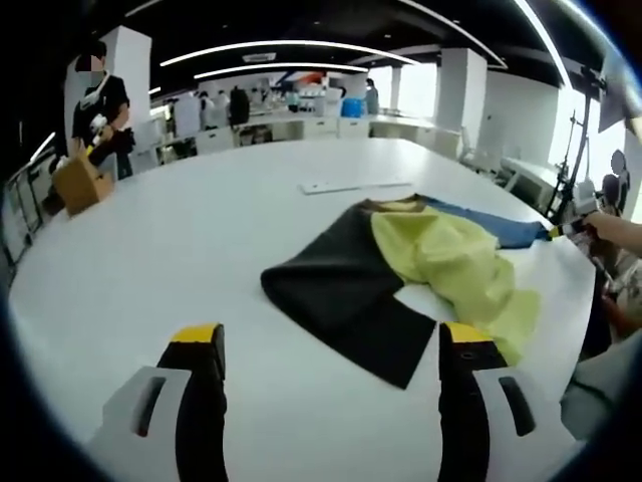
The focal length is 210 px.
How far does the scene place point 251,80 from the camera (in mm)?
4346

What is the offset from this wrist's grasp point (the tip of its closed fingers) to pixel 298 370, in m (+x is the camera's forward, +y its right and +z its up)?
(0.051, -0.028, -0.077)

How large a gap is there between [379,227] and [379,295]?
0.377 ft

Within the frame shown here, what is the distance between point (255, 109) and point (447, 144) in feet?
14.982

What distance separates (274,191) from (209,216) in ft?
0.525

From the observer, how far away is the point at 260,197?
17.70 inches

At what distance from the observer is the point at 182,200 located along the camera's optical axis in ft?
1.478

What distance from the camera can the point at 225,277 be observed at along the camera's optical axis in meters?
0.262

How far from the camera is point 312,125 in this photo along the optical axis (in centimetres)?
209.1

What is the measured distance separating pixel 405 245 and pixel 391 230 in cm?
3.1

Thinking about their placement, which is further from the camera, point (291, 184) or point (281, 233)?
point (291, 184)

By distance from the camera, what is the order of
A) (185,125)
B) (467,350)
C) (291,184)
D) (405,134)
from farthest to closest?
(405,134) → (185,125) → (291,184) → (467,350)

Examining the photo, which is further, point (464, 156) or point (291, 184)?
point (464, 156)

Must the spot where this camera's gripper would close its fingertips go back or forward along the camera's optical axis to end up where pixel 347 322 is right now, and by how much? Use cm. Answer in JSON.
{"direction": "forward", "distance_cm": 8.5}

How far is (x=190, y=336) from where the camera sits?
0.080m

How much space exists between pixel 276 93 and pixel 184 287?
610.8 centimetres

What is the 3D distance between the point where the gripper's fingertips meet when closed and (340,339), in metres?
0.093

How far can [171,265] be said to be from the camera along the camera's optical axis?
27.0 centimetres

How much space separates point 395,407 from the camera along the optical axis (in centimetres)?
13.9

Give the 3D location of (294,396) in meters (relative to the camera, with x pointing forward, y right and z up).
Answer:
(0.152, -0.032, -0.144)

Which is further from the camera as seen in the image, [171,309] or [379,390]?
[171,309]

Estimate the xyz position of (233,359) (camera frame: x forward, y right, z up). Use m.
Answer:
(0.177, -0.100, -0.126)

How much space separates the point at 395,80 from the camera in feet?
14.339

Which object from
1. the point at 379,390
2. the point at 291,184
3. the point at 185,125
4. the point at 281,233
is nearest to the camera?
the point at 379,390

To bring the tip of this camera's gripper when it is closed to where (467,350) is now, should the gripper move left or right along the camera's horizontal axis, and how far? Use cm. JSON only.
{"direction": "right", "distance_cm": 6.5}

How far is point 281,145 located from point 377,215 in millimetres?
713

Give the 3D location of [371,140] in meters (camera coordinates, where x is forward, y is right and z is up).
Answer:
(0.998, 0.213, 0.498)
